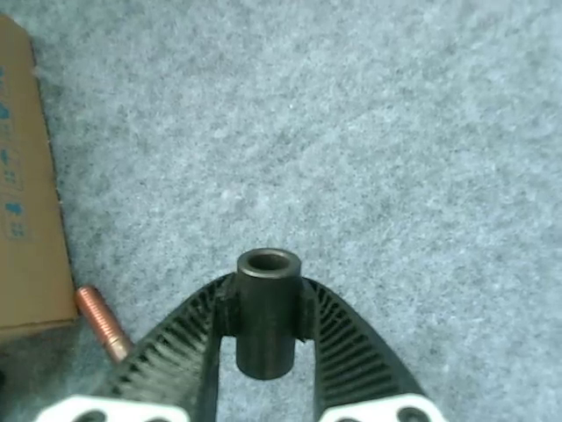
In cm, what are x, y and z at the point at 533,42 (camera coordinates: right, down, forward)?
(9.7, -6.8, 15.9)

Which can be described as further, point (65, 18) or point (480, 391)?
point (65, 18)

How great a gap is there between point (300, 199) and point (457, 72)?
0.270 ft

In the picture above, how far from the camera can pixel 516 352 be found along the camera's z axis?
142 millimetres

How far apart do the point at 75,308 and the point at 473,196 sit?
0.174 metres

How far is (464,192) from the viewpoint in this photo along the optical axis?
0.154 m

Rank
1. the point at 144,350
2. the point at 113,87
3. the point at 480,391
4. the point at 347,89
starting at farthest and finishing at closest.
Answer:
the point at 113,87 → the point at 347,89 → the point at 480,391 → the point at 144,350

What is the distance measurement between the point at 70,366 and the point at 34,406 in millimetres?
25

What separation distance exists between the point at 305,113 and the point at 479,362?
0.119 m

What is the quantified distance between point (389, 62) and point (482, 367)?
125 mm

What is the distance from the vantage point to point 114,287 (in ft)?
0.579

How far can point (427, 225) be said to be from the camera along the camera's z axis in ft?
0.508

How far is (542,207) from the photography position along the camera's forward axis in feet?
0.487

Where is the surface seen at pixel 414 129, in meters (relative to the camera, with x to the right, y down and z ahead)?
(0.050, -0.033, 0.162)

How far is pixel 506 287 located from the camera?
5.76 inches

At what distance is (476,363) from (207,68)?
6.56 inches

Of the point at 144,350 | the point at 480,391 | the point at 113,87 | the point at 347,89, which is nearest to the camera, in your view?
the point at 144,350

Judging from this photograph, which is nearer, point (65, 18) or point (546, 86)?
point (546, 86)

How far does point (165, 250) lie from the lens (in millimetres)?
174

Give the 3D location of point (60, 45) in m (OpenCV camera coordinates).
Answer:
(-0.119, -0.086, 0.204)

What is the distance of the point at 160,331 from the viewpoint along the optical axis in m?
0.092

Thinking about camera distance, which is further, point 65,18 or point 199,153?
point 65,18

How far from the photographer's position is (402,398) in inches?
2.95
